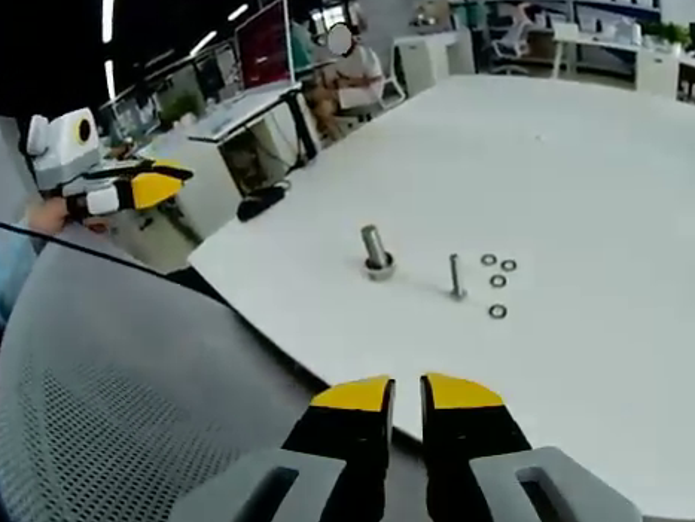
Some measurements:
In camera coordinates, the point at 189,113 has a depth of 2.698 m.
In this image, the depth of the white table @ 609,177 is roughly 0.374 m.
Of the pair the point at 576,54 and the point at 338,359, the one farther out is the point at 576,54.
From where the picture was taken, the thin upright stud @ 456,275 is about 0.306 m away.
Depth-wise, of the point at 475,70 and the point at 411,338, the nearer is the point at 411,338.
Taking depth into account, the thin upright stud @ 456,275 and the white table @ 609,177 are 0.356 m apart.
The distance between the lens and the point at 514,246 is 0.352 m.
